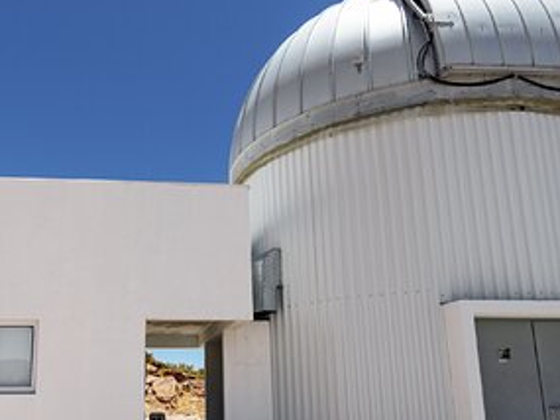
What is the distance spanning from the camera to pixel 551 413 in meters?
8.62

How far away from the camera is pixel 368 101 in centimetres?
934

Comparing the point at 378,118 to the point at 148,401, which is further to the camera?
the point at 148,401

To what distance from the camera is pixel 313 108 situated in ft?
32.2

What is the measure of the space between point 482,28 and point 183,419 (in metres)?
14.3

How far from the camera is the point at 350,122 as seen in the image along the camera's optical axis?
9433 mm

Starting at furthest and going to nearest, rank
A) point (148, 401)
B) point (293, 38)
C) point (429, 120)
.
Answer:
point (148, 401) > point (293, 38) > point (429, 120)

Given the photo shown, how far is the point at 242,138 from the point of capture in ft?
37.2

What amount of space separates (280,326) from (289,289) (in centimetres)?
63

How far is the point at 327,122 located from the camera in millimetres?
9606

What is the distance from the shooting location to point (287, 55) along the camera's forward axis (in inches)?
427

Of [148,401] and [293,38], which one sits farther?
[148,401]

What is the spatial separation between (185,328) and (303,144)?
3721 mm

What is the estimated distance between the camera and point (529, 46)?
9.56m

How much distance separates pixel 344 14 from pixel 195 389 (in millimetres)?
17062

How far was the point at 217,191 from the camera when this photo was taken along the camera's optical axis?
343 inches

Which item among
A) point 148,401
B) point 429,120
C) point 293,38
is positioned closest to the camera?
point 429,120

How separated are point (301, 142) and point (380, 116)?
1353mm

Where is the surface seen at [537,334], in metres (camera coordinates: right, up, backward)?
(3.46, -1.75, -8.84)

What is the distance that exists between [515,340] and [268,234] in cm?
402

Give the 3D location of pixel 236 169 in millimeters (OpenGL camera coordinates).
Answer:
(-908, 768, -11477)

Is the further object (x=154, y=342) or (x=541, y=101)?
(x=154, y=342)

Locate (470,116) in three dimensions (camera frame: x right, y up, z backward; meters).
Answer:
(2.65, 1.33, -9.23)
